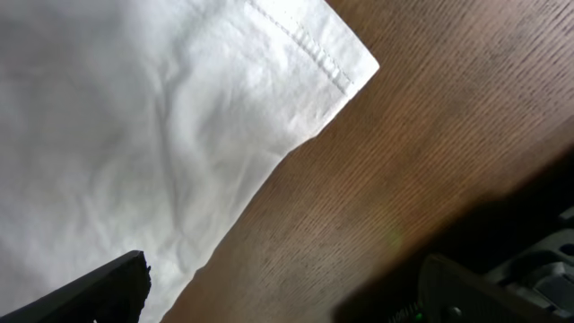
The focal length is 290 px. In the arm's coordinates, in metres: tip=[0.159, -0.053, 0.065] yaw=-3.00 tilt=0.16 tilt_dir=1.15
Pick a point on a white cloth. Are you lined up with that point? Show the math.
White cloth: pixel (166, 93)
Where the gripper would land: (296, 149)
Offset right in the image: about -0.067 m
Offset up in the image: about 0.030 m
Image right, in the arm's axes = (cos(yaw), sin(yaw)) = (cos(-3.00), sin(-3.00)) = (-0.990, -0.141)
Image up, in the arm's axes = (-sin(yaw), cos(yaw)) = (0.141, -0.990)
Move = offset right * image right + offset up * image up = -0.067 * (-0.990, -0.141) + 0.030 * (0.141, -0.990) = (0.071, -0.020) m
New position = tip + move = (0.159, -0.053) + (0.071, -0.020) = (0.230, -0.073) m
Distance to move = sqrt(0.071^2 + (-0.020)^2) = 0.074 m
Lined up (within 0.02 m)? 0.074 >= 0.02, so no
